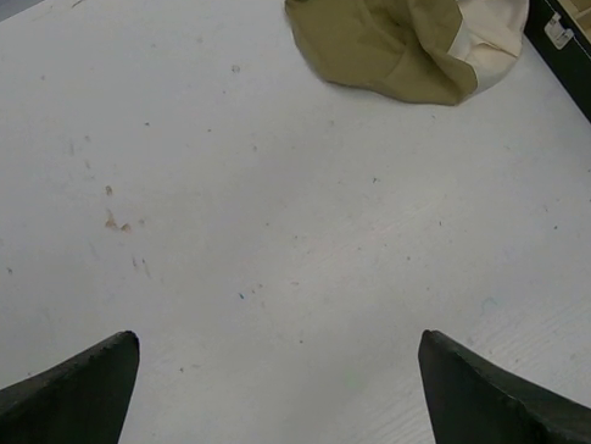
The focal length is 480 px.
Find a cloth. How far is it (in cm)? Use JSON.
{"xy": [413, 32], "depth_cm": 44.4}
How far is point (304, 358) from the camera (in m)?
0.400
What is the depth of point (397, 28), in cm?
45.3
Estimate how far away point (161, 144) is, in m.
0.430
